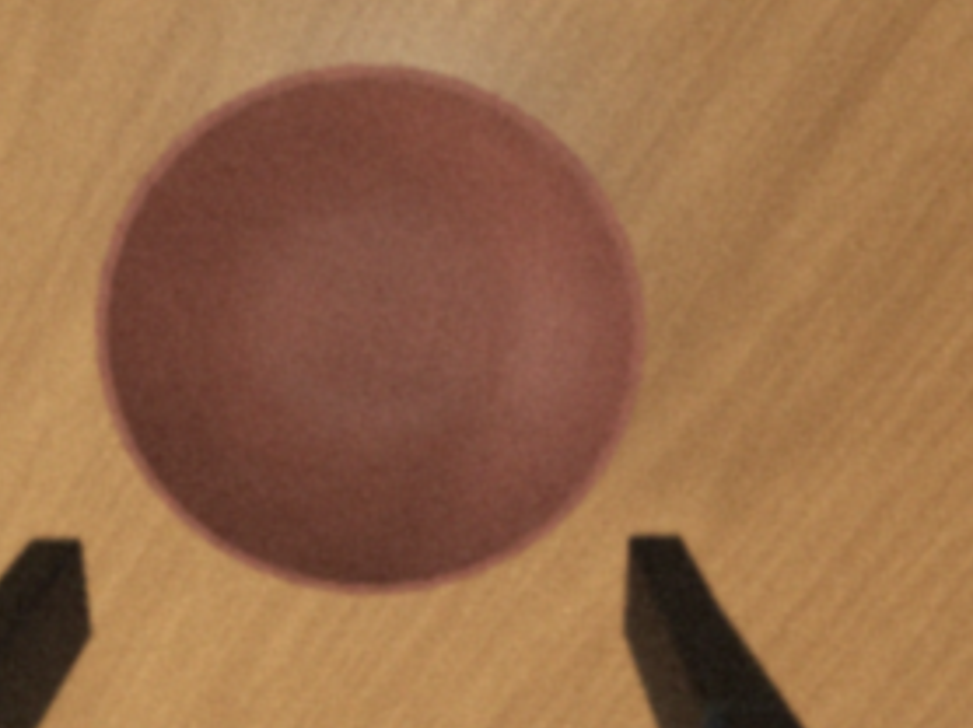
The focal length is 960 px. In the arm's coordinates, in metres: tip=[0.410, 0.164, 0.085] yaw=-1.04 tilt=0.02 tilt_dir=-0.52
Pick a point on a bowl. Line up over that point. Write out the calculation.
Bowl: at (369, 330)
Where the gripper would land: (381, 316)
Gap right in the image ≈ -0.003 m
Gap up in the image ≈ -0.004 m
Image right, in the arm's axes = (cos(yaw), sin(yaw)) = (cos(-1.04), sin(-1.04)) = (0.506, -0.862)
Image up, in the arm's axes = (-sin(yaw), cos(yaw)) = (0.862, 0.506)
Move = gap right × image right + gap up × image up = -0.003 × (0.506, -0.862) + (-0.004) × (0.862, 0.506) = (-0.005, 0.001) m
New position = tip + move = (0.410, 0.164) + (-0.005, 0.001) = (0.405, 0.165) m
Distance to move = √((-0.005)² + 0.001²) = 0.005 m
Lined up before moving (within 0.02 m)? 0.005 < 0.02, so yes
